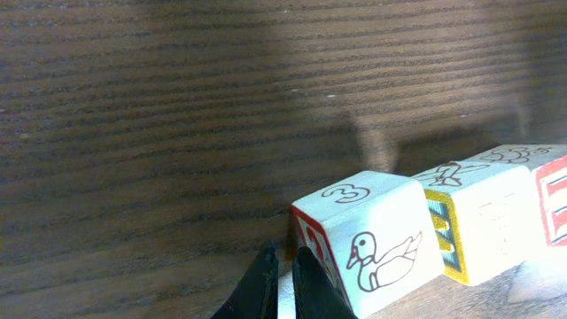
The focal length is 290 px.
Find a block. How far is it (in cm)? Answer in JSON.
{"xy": [481, 196], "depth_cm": 8.4}
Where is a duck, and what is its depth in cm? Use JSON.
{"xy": [383, 270], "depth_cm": 7.8}
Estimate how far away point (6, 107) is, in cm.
7.6
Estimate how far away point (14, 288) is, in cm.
7.8
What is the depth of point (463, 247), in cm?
8.4
